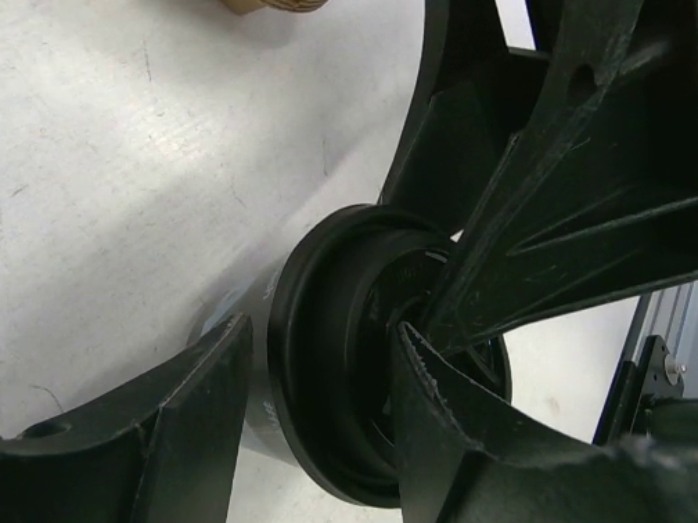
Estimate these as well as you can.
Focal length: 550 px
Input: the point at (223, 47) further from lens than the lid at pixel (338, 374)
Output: Yes.
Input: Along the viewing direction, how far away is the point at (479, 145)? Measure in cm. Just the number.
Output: 19.3
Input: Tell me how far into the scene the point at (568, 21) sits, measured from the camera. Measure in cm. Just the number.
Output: 12.0
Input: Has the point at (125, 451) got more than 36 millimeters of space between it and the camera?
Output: Yes.
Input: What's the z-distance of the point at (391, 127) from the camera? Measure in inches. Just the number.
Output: 12.8
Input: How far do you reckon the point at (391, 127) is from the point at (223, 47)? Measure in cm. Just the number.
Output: 11.1
